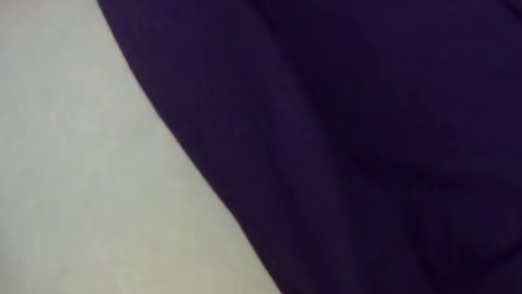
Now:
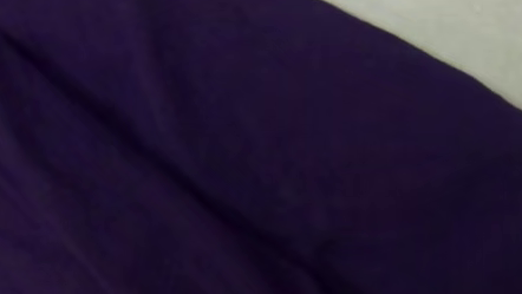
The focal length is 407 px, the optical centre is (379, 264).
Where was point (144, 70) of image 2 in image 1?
out of view
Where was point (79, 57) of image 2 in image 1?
out of view
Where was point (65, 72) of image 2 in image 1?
out of view
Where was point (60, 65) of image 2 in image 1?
out of view
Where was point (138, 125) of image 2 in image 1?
out of view
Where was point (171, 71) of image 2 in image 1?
out of view
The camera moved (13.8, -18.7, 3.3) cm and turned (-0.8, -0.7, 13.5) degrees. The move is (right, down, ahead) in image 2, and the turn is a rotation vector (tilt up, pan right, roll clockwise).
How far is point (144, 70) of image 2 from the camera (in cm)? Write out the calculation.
Match in image 1: out of view, so can't triangulate
Depth ≈ 11.9 cm
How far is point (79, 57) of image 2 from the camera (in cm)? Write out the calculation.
Match in image 1: out of view, so can't triangulate
Depth ≈ 12.1 cm
